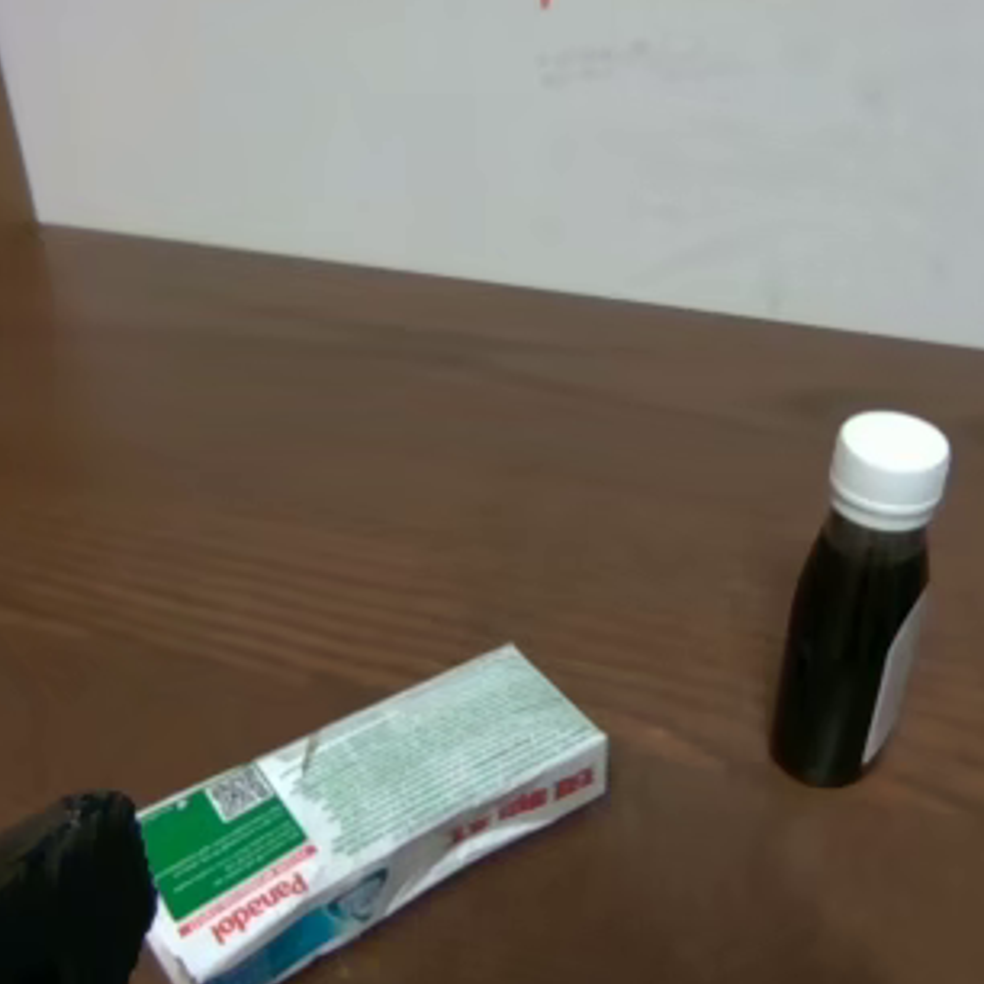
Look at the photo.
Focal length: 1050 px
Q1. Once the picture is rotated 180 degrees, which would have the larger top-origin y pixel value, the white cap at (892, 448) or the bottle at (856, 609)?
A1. the white cap

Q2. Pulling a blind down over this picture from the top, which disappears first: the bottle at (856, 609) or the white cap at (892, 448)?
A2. the white cap

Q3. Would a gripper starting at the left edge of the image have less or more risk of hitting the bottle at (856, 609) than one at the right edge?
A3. less

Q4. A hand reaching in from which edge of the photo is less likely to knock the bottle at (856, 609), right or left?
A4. left

